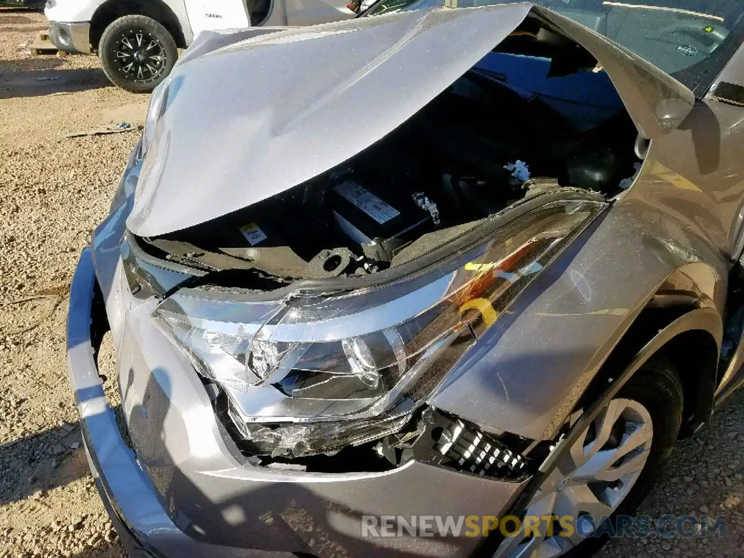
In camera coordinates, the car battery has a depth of 1.4 metres.
